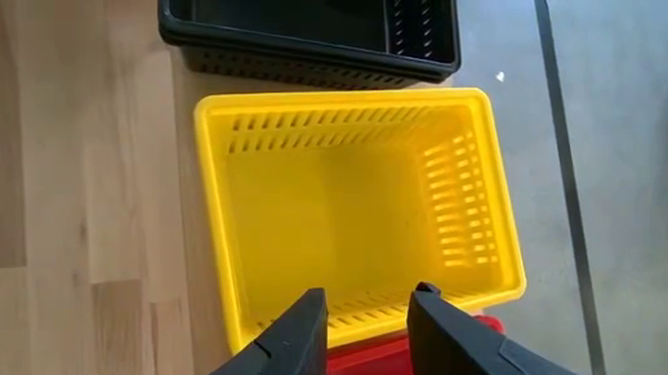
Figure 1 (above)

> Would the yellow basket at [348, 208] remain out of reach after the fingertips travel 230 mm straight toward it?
No.
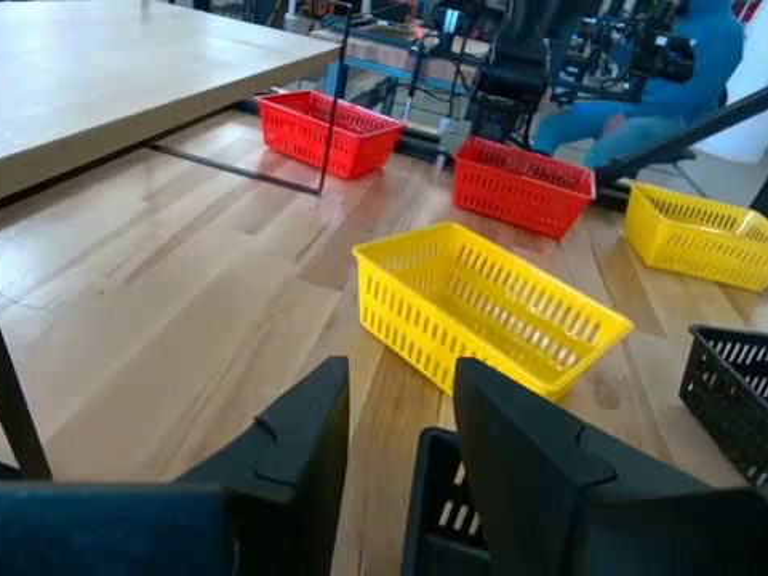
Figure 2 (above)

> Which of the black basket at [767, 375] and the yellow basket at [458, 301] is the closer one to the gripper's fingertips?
yellow basket
